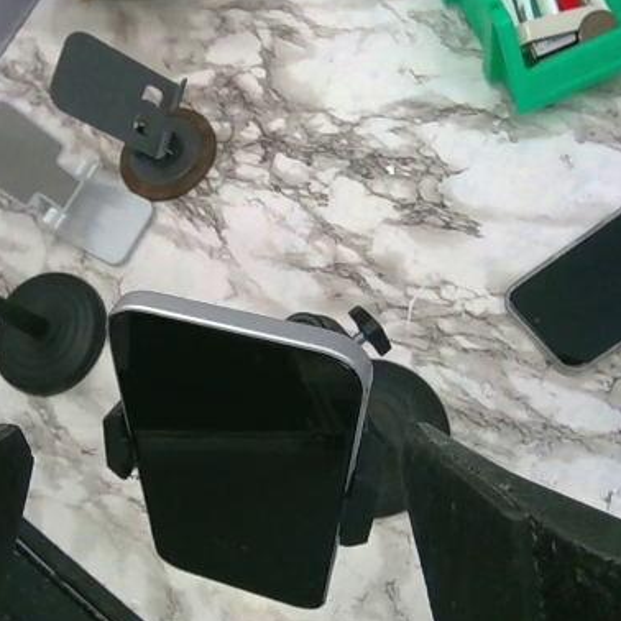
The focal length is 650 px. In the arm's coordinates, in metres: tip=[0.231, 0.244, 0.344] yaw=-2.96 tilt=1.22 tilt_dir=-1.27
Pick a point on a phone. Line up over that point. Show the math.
Phone: at (240, 452)
Spot straight below the gripper: (261, 469)
Error right in the picture ≈ -0.005 m
Error up in the picture ≈ 0.005 m
Picture right, in the arm's axes = (cos(yaw), sin(yaw)) = (cos(-2.96), sin(-2.96)) = (-0.984, -0.181)
Picture up, in the arm's axes = (-sin(yaw), cos(yaw)) = (0.181, -0.984)
Move = error right * picture right + error up * picture up = -0.005 * (-0.984, -0.181) + 0.005 * (0.181, -0.984) = (0.006, -0.004) m
New position = tip + move = (0.231, 0.244) + (0.006, -0.004) = (0.237, 0.240) m
Distance to move = sqrt(0.006^2 + (-0.004)^2) = 0.007 m
Lined up before the move (within 0.02 m)? 0.007 < 0.02, so yes
